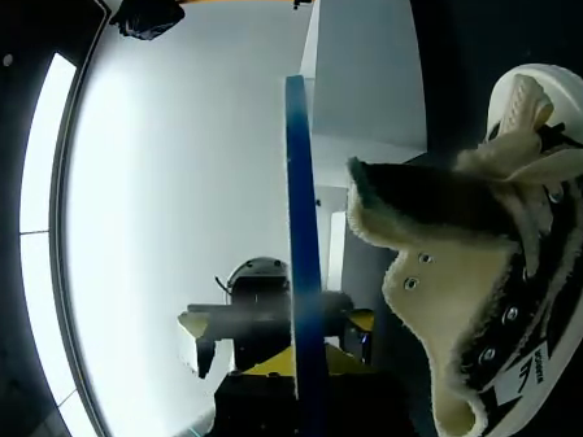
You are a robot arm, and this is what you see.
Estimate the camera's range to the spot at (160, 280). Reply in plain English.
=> The estimated depth of the spot at (160, 280) from the camera is 152.5 cm.
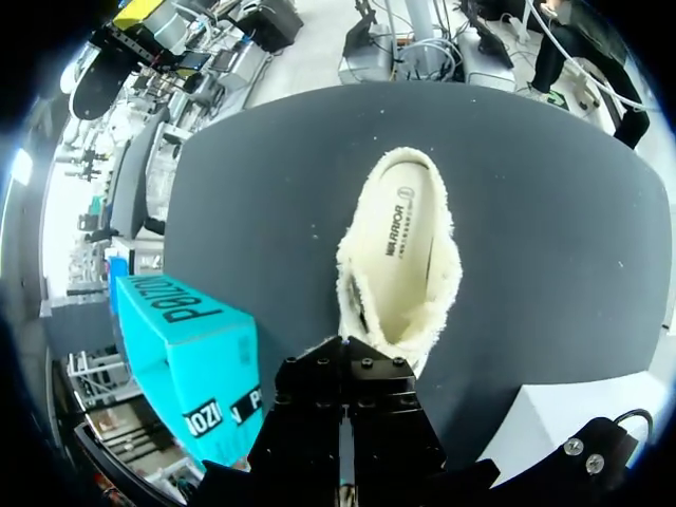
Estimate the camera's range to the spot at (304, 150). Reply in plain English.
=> The estimated depth of the spot at (304, 150) from the camera is 28.6 cm.
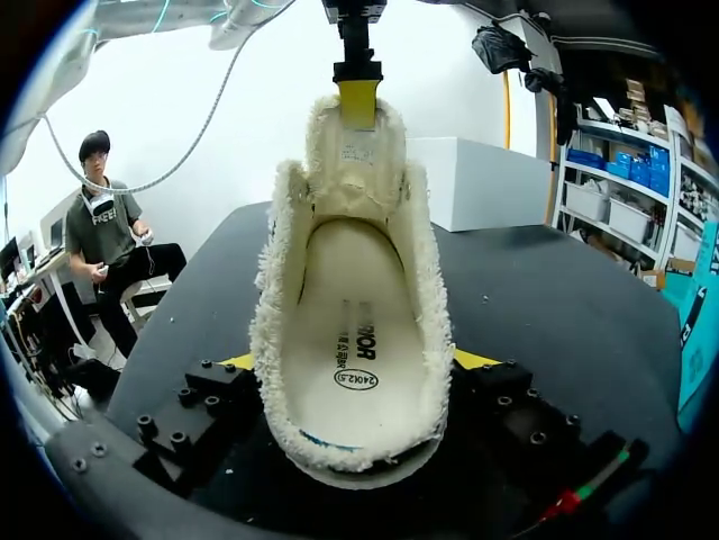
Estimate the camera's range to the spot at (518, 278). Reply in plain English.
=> The estimated depth of the spot at (518, 278) from the camera is 21.3 cm.
